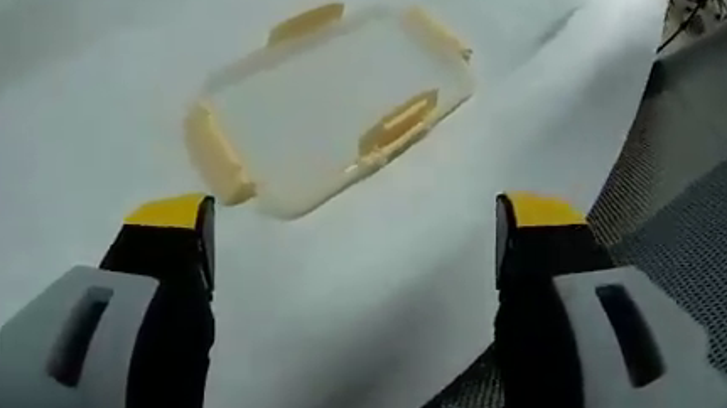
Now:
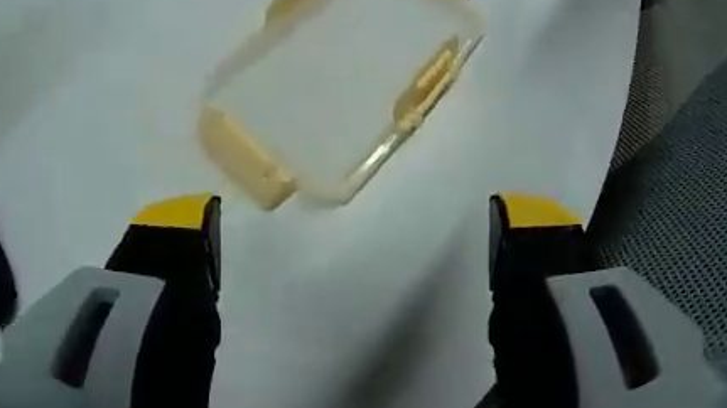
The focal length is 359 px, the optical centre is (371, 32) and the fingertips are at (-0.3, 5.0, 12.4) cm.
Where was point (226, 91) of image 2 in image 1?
[217, 96]
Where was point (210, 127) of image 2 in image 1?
[194, 121]
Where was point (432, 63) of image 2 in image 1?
[404, 109]
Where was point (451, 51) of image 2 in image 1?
[428, 103]
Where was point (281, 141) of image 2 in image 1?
[251, 148]
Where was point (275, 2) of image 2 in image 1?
[280, 27]
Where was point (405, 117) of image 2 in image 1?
[370, 154]
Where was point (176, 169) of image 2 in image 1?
[156, 153]
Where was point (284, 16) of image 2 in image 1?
[286, 41]
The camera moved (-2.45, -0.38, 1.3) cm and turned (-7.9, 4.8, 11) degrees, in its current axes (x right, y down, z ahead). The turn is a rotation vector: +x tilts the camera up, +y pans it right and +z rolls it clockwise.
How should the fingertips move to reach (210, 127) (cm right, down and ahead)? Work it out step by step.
Same point in image 1: (194, 121)
Lens distortion: too large to triangulate
Depth ~ 18.1 cm
Right of the camera ~ -9.0 cm
Down from the camera ~ 5.3 cm
Offset = (right, down, depth) - fingertips = (-9.0, 5.3, 18.1) - (-0.3, 5.0, 12.4) = (-8.7, 0.3, 5.7) cm
Between the fingers? no
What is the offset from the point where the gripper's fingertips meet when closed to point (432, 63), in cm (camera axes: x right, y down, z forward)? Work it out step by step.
Same point in image 1: (404, 109)
Lens distortion: small
Without the rotation = (404, 109) rotated by (7.9, -4.8, -11) degrees = (383, 54)
Shift in x = 383 - 432 = -49 px
Pixels from centre = 383 - 371 = 12 px
Depth = (focal length * move right - pixels from centre * move ahead) / shift = (359 * (-2.45) - 12 * 1.3) / (-49) = (-879.55 - 15.6) / (-49) = -895.15 / (-49) = 18.3 cm
Right of the camera = (x - centre x) * depth / focal length = (432 - 371) * 18.3 / 359 = 3.1 cm
Down from the camera = (y - centre y) * depth / focal length = (63 - 32) * 18.3 / 359 = 1.6 cm
Offset = (right, down, depth) - fingertips = (3.1, 1.6, 18.3) - (-0.3, 5.0, 12.4) = (3.4, -3.4, 5.9) cm
Between the fingers? no
